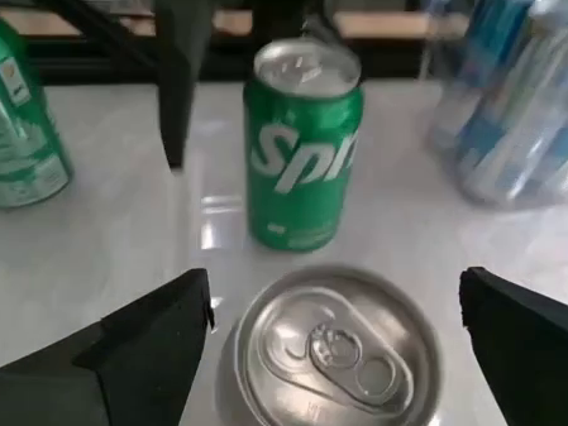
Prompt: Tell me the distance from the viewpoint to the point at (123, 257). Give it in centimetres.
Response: 27.3 centimetres.

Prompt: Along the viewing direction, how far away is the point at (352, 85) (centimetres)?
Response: 20.0 centimetres.

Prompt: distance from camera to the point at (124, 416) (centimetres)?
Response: 6.6 centimetres.

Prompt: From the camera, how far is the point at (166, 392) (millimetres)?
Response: 80 millimetres.

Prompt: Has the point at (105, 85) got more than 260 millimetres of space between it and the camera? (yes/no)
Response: Yes.

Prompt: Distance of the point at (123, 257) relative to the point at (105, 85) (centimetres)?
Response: 22.3 centimetres.

